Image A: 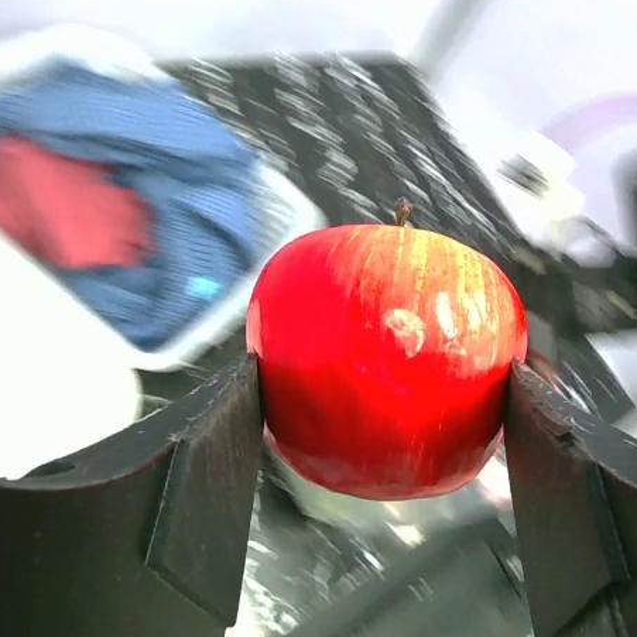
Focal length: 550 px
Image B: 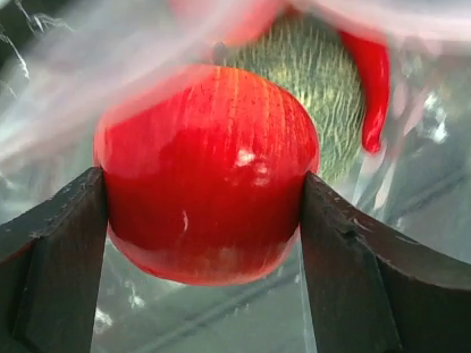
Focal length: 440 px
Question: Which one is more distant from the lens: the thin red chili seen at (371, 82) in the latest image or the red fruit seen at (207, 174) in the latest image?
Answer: The thin red chili.

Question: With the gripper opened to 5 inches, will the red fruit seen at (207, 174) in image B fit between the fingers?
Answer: Yes.

